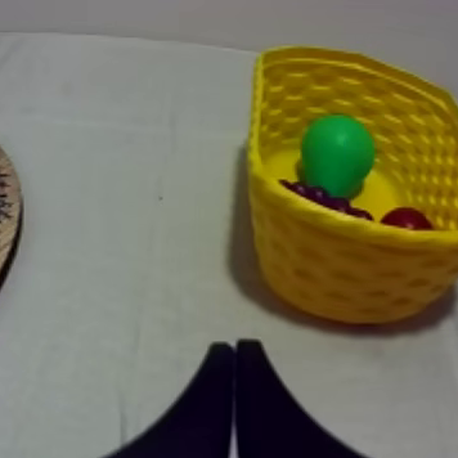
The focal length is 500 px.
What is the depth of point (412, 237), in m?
0.24
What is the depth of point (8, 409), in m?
0.25
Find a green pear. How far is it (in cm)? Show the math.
Pixel: (336, 153)
Edges: (302, 138), (371, 170)
Span in the image = √((371 − 302)² + (170 − 138)²) = 76 px
True span ≈ 6.1 cm
Distance = focal length × true span ÷ span in the image = 500 × 6.1 ÷ 76 = 40.1 cm
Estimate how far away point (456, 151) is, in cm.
37.1
